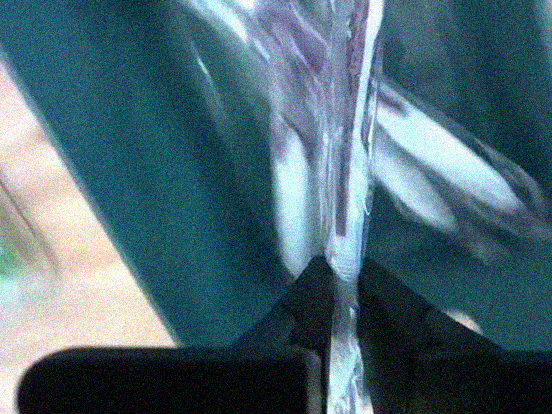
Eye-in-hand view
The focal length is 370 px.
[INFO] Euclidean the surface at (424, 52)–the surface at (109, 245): 0.200 m.
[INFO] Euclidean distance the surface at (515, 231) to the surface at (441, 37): 0.080 m.
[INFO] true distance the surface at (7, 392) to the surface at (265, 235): 0.281 m.
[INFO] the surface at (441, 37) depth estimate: 0.140 m.
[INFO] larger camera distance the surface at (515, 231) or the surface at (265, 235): The surface at (265, 235).
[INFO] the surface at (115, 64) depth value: 0.136 m.
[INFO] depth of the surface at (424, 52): 0.143 m.
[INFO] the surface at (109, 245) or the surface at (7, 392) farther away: The surface at (7, 392).
